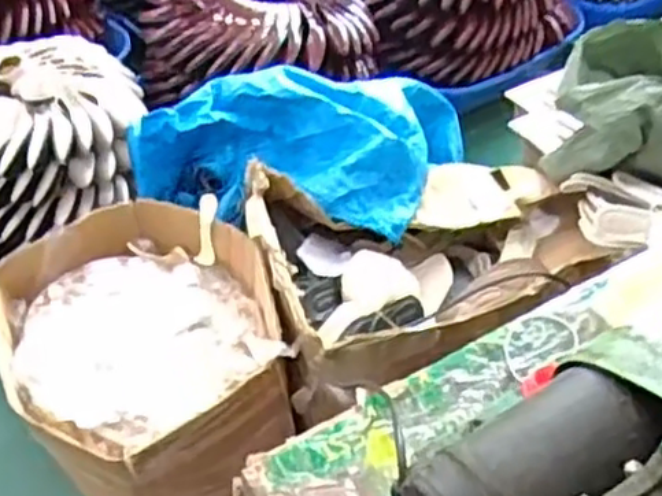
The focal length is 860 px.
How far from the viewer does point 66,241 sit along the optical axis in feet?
4.523

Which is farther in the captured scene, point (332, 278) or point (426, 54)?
point (426, 54)

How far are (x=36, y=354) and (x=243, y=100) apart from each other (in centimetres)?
56.4

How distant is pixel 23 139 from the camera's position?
1.528 meters

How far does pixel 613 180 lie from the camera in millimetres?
1384

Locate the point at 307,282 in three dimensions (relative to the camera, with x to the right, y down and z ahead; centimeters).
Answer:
(-3.7, 5.5, 136.4)

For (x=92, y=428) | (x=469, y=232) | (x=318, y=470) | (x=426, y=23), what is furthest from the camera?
(x=426, y=23)

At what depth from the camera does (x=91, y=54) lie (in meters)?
1.856

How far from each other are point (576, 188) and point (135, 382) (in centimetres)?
77.6

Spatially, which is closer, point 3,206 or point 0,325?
point 0,325

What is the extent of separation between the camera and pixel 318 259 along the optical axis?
141.6cm

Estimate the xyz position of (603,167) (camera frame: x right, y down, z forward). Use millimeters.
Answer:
(433, -127, 1383)

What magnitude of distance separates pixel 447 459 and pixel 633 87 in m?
0.882

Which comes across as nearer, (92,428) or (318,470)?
(318,470)

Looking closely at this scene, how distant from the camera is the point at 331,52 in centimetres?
181.6

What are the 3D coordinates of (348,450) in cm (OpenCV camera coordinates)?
(1.6, 18.7, 79.6)

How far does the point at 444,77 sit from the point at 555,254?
0.729m

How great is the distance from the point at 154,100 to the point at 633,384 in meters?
1.544

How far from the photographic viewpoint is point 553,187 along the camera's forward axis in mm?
1510

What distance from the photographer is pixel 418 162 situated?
150.7 centimetres

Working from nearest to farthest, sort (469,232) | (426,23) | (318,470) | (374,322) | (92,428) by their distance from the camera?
(318,470), (92,428), (374,322), (469,232), (426,23)

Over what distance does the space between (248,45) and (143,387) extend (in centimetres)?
86.1

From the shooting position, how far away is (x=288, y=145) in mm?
1550
